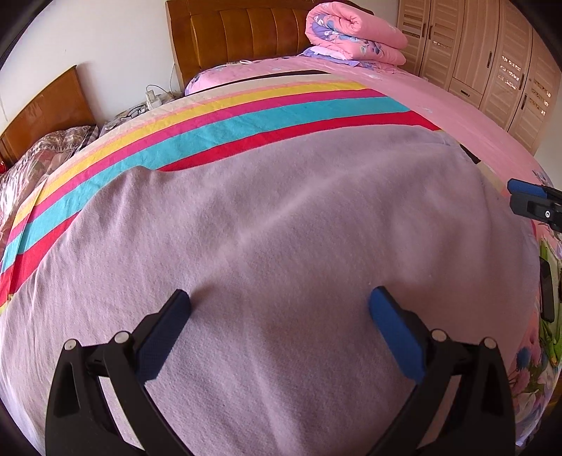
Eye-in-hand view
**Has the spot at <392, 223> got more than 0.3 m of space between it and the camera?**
no

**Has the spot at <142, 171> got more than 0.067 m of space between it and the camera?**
yes

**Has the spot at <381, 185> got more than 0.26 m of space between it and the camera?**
no

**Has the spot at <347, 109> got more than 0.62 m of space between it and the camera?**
no

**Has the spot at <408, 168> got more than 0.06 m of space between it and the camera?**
yes

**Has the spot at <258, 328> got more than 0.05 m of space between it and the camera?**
yes

